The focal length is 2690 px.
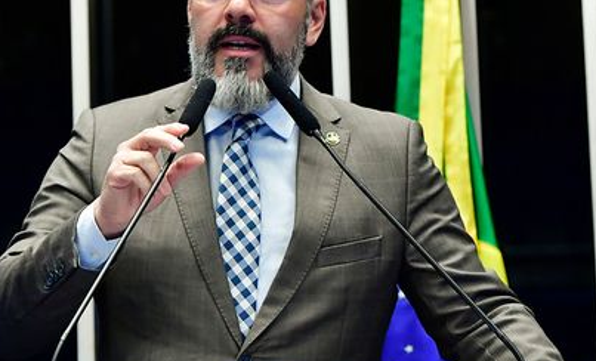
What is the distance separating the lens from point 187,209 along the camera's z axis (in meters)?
4.50

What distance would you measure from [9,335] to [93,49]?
3.58m

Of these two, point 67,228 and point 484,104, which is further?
point 484,104

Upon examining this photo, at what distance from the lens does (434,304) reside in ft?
15.0

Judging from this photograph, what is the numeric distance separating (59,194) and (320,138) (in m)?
0.76

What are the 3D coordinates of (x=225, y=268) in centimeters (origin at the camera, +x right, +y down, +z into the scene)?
(-12, 15, 445)

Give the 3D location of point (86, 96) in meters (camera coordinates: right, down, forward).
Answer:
(-0.60, -0.24, 7.66)

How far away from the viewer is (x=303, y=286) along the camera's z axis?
446 centimetres

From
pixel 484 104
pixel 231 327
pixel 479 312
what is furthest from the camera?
pixel 484 104

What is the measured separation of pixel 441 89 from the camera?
281 inches

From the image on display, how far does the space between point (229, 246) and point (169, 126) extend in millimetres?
919

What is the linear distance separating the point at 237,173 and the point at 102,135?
271mm

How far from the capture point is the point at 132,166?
364 cm

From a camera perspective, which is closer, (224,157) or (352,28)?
(224,157)

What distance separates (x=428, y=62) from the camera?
720 centimetres

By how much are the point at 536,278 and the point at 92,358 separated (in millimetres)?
1279

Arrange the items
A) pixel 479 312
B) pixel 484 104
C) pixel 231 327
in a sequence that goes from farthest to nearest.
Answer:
pixel 484 104
pixel 231 327
pixel 479 312

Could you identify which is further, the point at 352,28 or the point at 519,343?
the point at 352,28

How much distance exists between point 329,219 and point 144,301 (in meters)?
0.36

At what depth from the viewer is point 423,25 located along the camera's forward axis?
728 centimetres

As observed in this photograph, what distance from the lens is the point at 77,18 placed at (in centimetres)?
770

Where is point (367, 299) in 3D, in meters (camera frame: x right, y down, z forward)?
(0.12, 0.20, 4.56)

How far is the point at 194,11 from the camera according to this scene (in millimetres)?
4691
